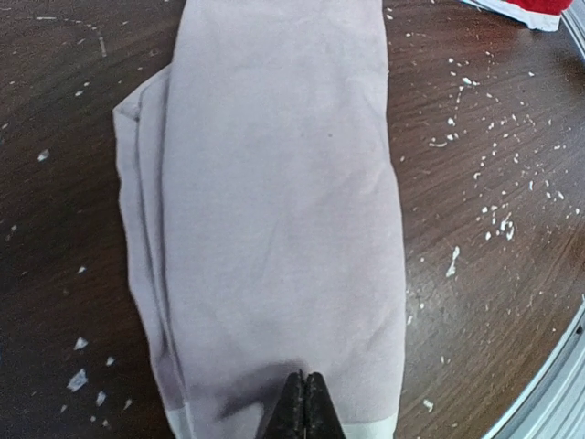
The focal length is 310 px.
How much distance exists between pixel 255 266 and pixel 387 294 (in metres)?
0.05

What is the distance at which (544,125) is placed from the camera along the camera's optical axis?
0.570 feet

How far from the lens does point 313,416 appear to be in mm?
68

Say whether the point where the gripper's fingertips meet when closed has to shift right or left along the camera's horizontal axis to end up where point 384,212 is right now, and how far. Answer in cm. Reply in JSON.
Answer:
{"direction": "right", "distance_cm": 3.1}

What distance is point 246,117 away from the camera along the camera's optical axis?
103 mm

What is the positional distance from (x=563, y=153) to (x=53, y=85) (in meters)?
0.32

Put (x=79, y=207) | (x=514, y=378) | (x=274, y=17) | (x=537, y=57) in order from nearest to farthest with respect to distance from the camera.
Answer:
(x=79, y=207) → (x=274, y=17) → (x=514, y=378) → (x=537, y=57)

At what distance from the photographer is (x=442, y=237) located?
0.413ft

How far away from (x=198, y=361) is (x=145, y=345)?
0.062 feet

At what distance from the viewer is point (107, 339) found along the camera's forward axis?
3.28 inches

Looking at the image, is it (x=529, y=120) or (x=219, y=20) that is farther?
(x=529, y=120)

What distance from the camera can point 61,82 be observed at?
8.7cm

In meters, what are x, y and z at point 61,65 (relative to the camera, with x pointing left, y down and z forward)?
(0.098, -0.067, 0.087)

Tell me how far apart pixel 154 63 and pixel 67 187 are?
0.06 m

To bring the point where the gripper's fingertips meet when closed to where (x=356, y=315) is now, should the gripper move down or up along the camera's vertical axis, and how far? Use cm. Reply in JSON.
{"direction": "up", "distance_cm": 2.1}

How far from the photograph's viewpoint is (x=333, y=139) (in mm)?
112

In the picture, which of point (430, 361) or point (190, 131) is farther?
point (430, 361)

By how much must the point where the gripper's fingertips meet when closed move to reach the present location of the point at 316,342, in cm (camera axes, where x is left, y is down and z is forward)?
(-0.4, -1.3, 0.7)

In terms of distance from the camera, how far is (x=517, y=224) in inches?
5.72

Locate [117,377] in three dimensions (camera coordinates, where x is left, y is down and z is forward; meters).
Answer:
(0.062, 0.050, 0.082)

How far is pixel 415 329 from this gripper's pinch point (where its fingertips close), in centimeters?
5.3

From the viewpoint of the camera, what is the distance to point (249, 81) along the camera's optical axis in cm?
10.5

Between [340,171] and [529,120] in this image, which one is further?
[529,120]

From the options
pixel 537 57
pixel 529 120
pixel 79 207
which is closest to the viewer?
pixel 79 207

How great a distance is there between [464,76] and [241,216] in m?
0.15

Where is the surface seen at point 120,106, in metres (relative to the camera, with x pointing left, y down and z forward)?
(0.065, -0.044, 0.092)

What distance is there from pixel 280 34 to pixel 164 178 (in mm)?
78
